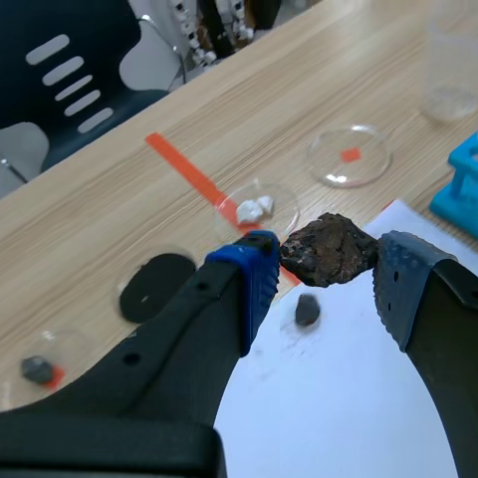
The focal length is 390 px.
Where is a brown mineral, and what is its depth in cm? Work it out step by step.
Location: (328, 250)
Edge pixels: (311, 222), (347, 282)
Span in pixels = √((347 - 311)² + (282 - 222)²) = 70 px
True span ≈ 2.6 cm
Distance = focal length · true span / span in pixels = 390 · 2.6 / 70 = 14.5 cm
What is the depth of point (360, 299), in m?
0.339
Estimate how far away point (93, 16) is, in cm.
94.1
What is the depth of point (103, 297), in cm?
38.9
